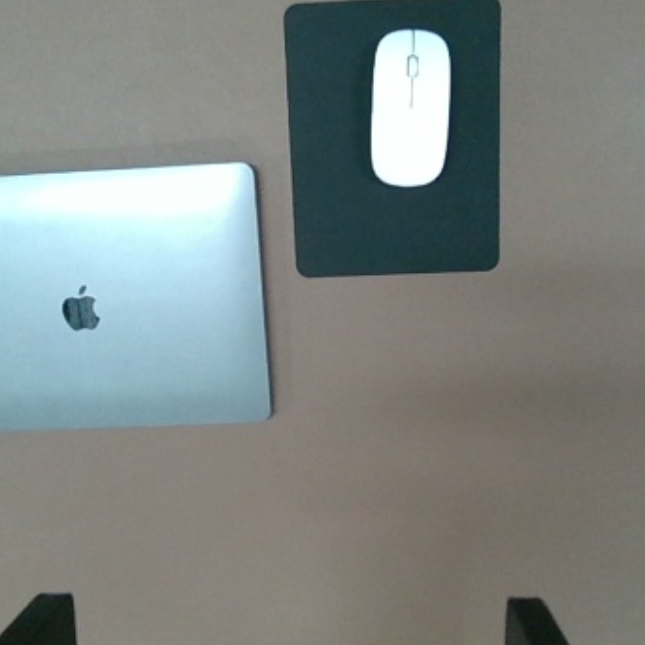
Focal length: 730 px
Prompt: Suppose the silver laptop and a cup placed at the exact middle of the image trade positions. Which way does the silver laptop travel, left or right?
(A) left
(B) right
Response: B

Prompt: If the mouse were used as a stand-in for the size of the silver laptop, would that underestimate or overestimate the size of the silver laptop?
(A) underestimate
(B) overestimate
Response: A

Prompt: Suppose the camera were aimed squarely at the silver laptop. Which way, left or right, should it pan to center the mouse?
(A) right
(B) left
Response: A

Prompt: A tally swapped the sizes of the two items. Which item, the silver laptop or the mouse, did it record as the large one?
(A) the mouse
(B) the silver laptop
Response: A

